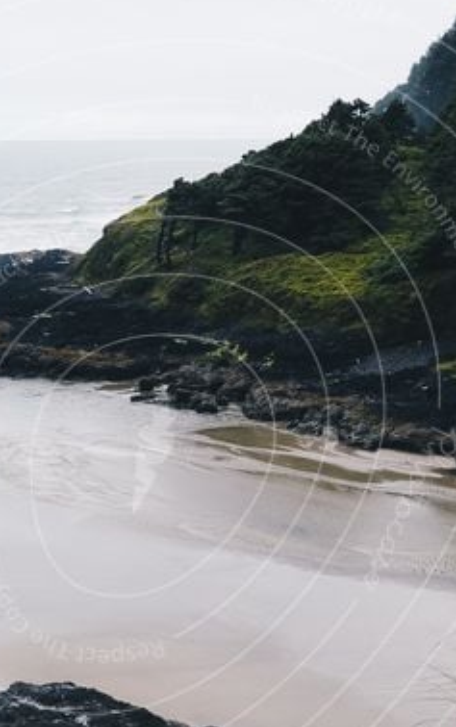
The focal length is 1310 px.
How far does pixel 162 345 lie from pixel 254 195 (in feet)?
24.9

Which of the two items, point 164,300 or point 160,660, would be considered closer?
point 160,660

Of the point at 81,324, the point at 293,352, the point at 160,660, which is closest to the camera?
the point at 160,660

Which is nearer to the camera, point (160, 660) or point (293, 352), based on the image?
point (160, 660)

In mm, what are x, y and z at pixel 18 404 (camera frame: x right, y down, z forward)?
(-6993, 1362, 43637)

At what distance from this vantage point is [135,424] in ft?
131

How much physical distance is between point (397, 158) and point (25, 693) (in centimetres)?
4102

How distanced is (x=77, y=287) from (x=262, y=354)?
1507 centimetres

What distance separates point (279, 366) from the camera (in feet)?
145

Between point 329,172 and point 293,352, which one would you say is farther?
point 329,172

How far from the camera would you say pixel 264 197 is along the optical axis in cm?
5326

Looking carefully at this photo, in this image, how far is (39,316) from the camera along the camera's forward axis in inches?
2172

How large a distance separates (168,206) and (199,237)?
10.5ft

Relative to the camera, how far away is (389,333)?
4372 cm

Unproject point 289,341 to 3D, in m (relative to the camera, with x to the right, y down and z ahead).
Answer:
(2.11, -0.74, 45.91)

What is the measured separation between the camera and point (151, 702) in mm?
17746

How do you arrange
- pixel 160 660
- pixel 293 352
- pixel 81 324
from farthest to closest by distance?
pixel 81 324 → pixel 293 352 → pixel 160 660

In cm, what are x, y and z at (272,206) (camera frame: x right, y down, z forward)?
(174, -623, 5394)

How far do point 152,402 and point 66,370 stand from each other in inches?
254

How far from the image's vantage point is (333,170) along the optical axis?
5350 centimetres

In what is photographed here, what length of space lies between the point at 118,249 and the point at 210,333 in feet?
48.3

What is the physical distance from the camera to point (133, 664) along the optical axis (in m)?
19.2

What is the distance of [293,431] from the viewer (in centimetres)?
3891
